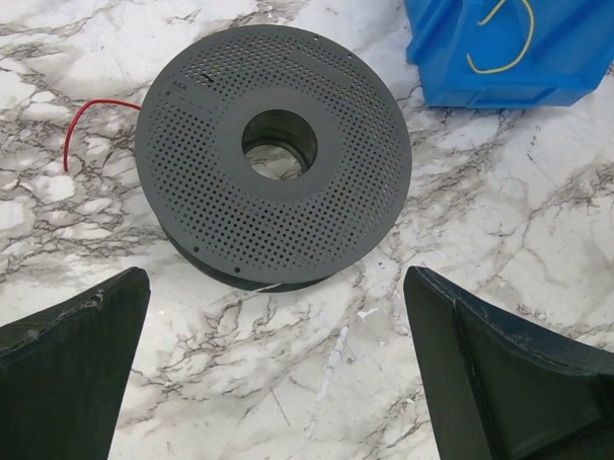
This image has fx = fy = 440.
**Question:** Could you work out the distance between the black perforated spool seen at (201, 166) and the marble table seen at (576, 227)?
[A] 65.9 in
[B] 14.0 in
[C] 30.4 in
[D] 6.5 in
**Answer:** B

